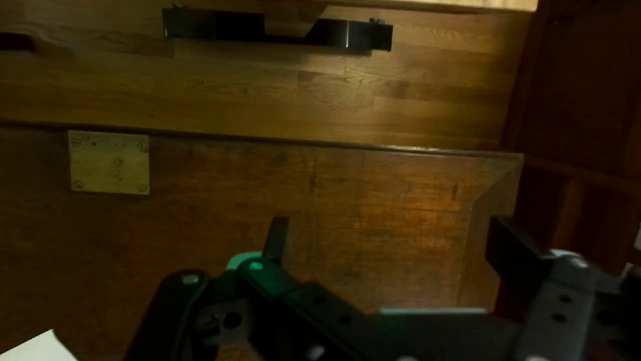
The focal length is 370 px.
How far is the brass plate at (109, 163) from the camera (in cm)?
40.8
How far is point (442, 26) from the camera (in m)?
1.191
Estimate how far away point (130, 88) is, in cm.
109.3
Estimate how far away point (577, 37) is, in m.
1.065
